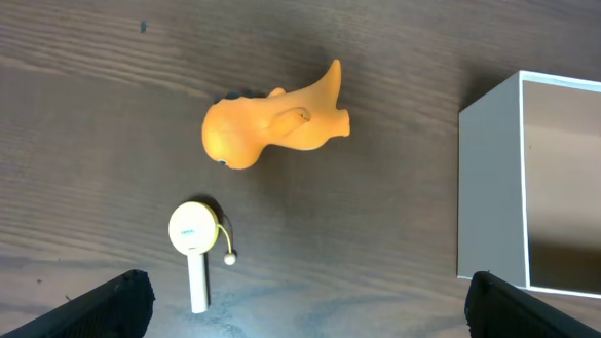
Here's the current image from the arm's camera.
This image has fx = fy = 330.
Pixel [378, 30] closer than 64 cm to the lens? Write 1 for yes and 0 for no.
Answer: 1
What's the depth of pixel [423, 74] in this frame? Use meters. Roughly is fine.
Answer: 0.40 m
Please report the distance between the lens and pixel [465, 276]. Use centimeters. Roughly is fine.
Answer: 33 cm
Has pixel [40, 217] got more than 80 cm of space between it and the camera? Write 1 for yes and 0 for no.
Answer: 0
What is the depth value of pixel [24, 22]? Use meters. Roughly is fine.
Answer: 0.37 m
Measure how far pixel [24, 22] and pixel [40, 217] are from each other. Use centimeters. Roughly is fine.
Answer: 22 cm
